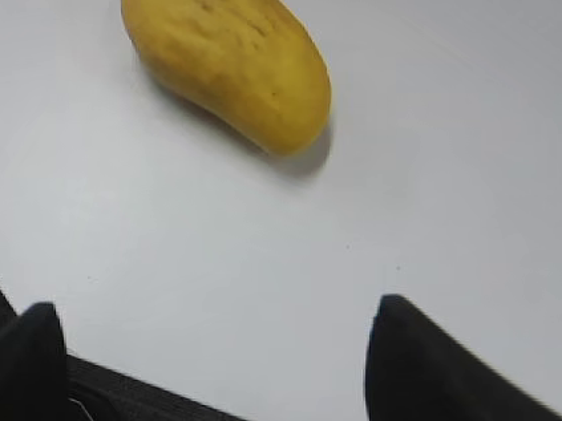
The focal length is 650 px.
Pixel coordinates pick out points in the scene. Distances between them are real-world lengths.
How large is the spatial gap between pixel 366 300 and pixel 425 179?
6.6cm

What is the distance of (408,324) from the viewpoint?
107mm

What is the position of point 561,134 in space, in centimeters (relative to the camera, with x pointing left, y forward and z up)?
(-13.6, 33.2, 3.7)

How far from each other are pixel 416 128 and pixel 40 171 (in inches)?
7.11

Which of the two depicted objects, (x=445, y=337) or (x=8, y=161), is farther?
(x=8, y=161)

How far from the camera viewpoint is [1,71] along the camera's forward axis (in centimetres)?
30.6

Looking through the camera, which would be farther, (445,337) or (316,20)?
(316,20)

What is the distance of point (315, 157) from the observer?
314mm

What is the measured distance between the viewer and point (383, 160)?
1.042 ft

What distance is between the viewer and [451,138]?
1.065ft

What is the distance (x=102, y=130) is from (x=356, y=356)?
0.157m

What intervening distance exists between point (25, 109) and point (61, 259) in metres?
0.075

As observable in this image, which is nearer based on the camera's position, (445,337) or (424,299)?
(445,337)

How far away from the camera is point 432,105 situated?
328 millimetres

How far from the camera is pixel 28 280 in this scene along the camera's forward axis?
0.283 metres

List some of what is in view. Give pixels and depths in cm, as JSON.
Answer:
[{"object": "mango", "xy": [226, 43], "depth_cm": 26.9}]

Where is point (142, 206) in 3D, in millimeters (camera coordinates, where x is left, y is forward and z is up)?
(64, 298, 2)

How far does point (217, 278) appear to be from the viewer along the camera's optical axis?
29.4cm
